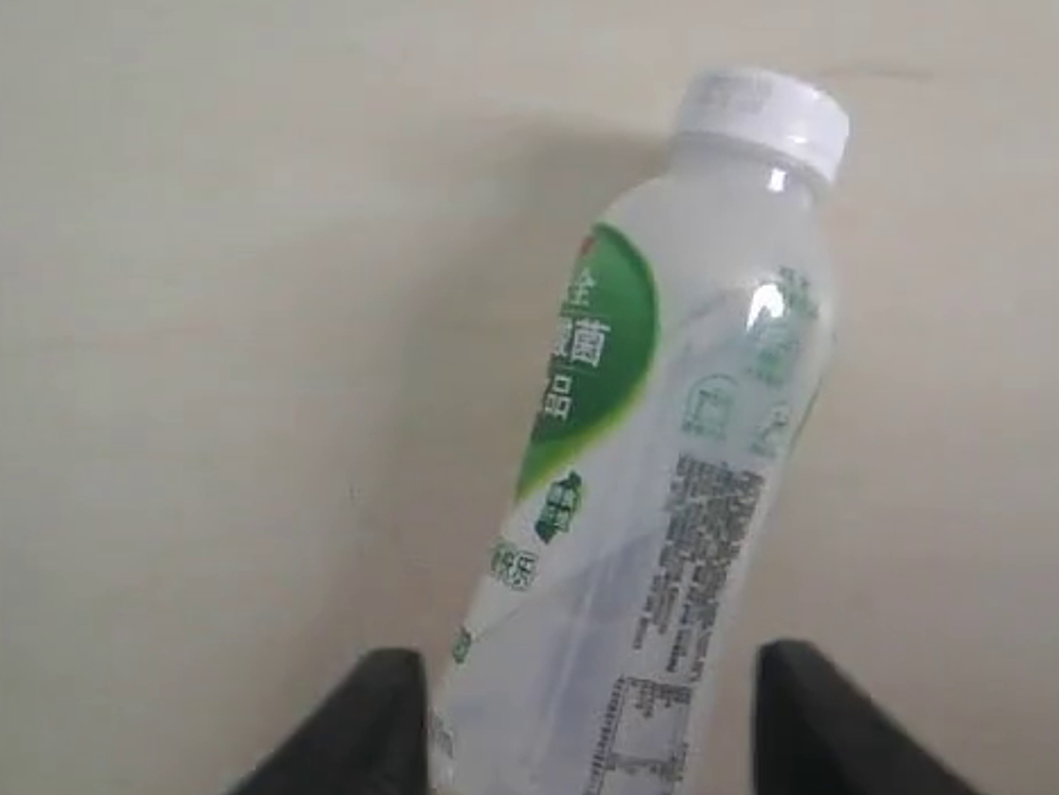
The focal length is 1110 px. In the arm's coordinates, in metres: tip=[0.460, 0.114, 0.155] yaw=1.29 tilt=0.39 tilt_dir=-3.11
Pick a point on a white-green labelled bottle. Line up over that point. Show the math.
White-green labelled bottle: at (650, 483)
Where the gripper would land: (644, 585)
Offset right in the image ≈ 0.001 m
Offset up in the image ≈ 0.022 m
Image right, in the arm's axes = (cos(yaw), sin(yaw)) = (cos(1.29), sin(1.29)) = (0.277, 0.961)
Image up, in the arm's axes = (-sin(yaw), cos(yaw)) = (-0.961, 0.277)
Move = offset right × image right + offset up × image up = 0.001 × (0.277, 0.961) + 0.022 × (-0.961, 0.277) = (-0.021, 0.007) m
Goal = tip + move = (0.460, 0.114) + (-0.021, 0.007) = (0.439, 0.121) m
Distance to move = √((-0.021)² + 0.007²) = 0.022 m
Lined up to begin with (within 0.02 m)? 0.022 ≥ 0.02, so no
